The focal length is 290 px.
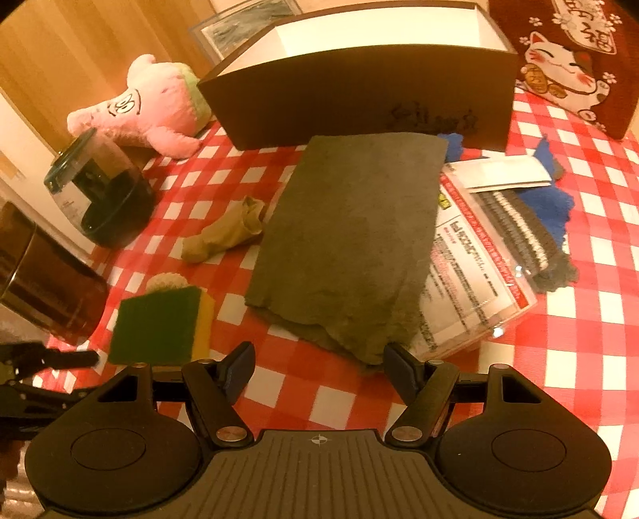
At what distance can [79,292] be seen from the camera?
0.277m

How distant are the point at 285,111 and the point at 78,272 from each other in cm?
31.8

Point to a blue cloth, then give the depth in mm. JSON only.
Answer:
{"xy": [551, 196], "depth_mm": 176}

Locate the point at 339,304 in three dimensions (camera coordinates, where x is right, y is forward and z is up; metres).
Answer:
(0.014, 0.206, -0.019)

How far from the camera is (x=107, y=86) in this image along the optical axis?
1.090 ft

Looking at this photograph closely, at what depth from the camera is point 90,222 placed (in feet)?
0.987

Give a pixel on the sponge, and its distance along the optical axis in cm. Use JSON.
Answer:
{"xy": [160, 325], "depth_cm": 23.2}

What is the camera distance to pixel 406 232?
194 millimetres

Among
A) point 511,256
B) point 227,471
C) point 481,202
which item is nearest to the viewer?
point 227,471

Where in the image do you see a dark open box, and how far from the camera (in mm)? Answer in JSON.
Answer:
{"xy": [360, 96], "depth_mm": 254}

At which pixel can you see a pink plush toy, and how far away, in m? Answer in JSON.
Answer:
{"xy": [152, 104], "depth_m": 0.339}

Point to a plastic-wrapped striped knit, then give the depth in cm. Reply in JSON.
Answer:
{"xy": [521, 229], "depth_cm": 17.4}

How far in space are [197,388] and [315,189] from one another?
199 millimetres

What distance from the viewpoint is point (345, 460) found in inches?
1.94

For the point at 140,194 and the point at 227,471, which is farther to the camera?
the point at 140,194

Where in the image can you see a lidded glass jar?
[100, 192]

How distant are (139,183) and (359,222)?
31.6 cm

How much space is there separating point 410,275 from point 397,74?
7.32 inches

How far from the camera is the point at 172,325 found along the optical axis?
22.8 centimetres

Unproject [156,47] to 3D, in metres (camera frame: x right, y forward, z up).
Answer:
(-0.316, 0.387, 0.446)

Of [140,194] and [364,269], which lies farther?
[140,194]

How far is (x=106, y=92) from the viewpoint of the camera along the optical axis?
33.6 centimetres

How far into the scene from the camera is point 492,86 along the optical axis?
0.629 feet
